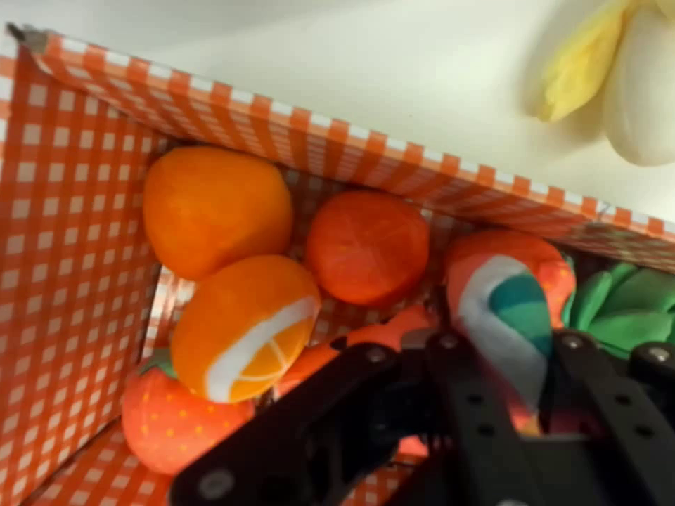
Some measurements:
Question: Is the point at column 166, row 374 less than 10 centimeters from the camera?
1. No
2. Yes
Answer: 1

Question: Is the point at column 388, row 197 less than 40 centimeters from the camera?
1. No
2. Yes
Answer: 2

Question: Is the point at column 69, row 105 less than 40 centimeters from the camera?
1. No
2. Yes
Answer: 2

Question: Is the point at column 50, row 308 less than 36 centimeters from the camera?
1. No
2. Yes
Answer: 2

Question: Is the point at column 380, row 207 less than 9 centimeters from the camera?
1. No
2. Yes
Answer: 1

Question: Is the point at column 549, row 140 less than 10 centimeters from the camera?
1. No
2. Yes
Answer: 1

